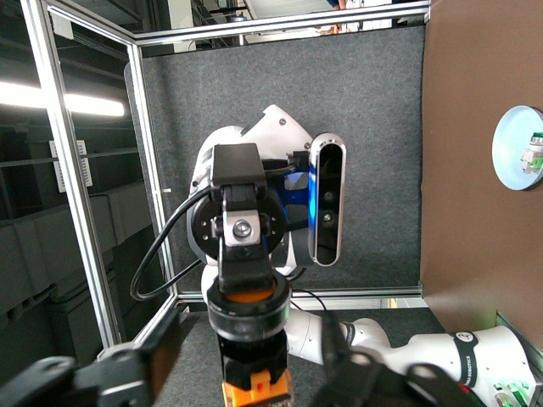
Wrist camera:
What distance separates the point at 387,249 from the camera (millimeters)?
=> Maybe 1534 mm.
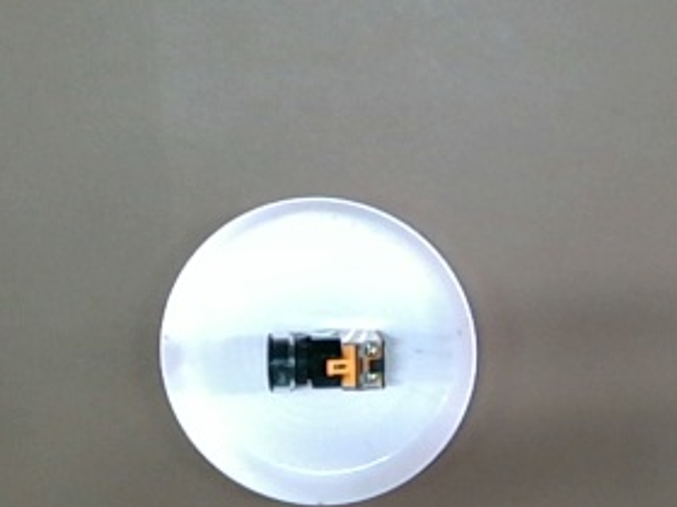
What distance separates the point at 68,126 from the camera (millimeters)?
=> Maybe 570 mm.
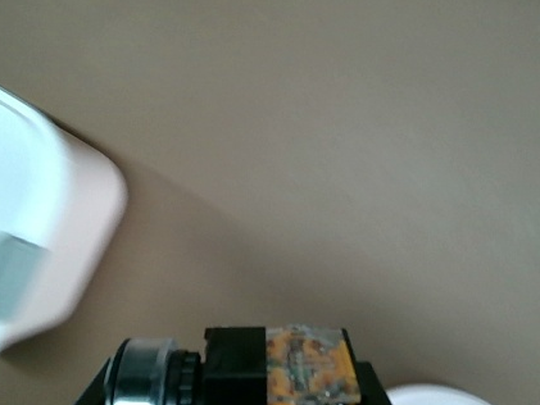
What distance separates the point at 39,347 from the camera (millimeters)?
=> Maybe 537 mm.
